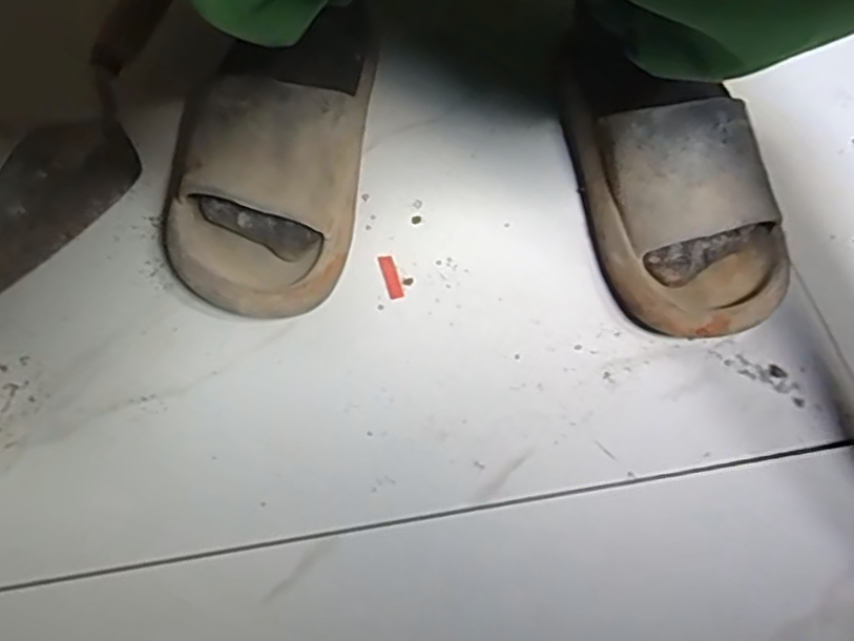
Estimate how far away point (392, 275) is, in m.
0.461
